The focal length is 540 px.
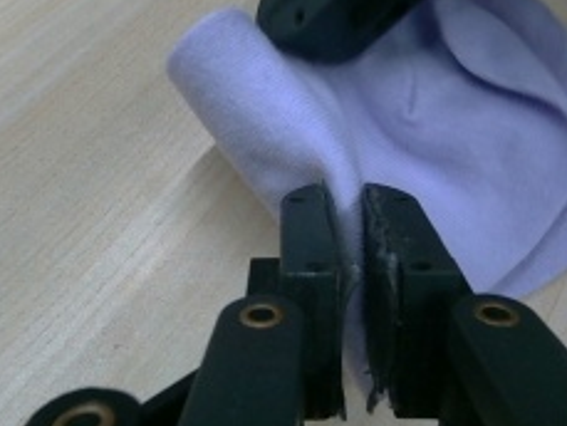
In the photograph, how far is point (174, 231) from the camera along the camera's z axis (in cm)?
13.3

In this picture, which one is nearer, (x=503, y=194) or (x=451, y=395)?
(x=451, y=395)

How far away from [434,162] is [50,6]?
4.69 inches

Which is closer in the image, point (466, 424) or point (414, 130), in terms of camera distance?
point (466, 424)

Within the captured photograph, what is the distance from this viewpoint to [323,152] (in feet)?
0.307

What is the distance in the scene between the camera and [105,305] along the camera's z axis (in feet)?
0.408

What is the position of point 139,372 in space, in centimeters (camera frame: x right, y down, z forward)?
(-3.1, 3.5, 11.9)

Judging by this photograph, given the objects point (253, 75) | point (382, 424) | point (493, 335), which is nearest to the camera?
point (493, 335)

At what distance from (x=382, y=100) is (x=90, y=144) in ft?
0.252

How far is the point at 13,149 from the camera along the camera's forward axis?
0.138m

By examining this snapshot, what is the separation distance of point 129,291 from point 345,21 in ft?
0.254

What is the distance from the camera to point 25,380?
0.117m

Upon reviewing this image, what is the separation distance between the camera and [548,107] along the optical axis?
0.448 feet

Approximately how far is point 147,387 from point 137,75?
8.3 cm

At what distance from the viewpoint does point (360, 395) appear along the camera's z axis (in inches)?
4.66

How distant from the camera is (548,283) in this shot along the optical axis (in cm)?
13.0

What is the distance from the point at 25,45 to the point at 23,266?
65 millimetres

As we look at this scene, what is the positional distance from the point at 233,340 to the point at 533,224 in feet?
0.295

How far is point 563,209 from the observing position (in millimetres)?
126

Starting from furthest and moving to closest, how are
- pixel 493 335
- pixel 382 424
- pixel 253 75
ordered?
pixel 382 424 > pixel 253 75 > pixel 493 335

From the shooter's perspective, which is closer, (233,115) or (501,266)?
(233,115)

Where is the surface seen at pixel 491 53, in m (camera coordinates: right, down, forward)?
(0.057, -0.044, 0.143)

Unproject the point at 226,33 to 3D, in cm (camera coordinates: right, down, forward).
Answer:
(-0.9, -3.0, 8.9)
